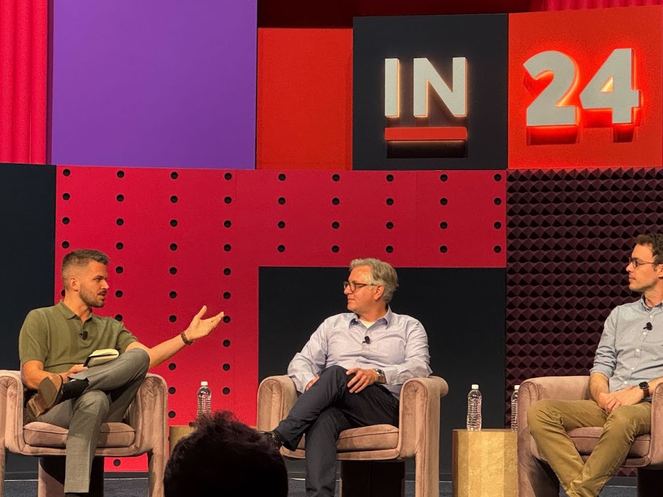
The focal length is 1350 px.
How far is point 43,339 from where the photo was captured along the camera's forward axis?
5.27 m

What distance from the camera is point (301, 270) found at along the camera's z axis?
24.2ft

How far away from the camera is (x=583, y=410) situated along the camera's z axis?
4.93 metres

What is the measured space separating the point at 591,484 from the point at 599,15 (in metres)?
3.56

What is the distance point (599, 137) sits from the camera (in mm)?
7485

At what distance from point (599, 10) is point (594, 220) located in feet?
3.95

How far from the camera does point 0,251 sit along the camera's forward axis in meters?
7.09

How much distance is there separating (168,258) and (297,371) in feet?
6.84

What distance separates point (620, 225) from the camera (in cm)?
719

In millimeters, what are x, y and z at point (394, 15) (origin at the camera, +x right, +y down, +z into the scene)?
(383, -1420, 8202)

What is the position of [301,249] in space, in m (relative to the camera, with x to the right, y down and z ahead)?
(-0.16, 0.01, 7.42)

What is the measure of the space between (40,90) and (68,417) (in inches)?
123

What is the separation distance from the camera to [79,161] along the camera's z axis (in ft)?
25.2

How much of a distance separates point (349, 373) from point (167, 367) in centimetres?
242

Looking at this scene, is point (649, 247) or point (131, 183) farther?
point (131, 183)

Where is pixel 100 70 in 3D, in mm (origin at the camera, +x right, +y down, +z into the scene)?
(-1320, -1018, 7728)

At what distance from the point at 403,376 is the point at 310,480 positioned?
1.91 ft

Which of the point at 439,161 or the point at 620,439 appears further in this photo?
the point at 439,161

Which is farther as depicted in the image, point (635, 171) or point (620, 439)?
point (635, 171)

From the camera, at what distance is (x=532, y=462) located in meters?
4.97

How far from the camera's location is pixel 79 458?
195 inches
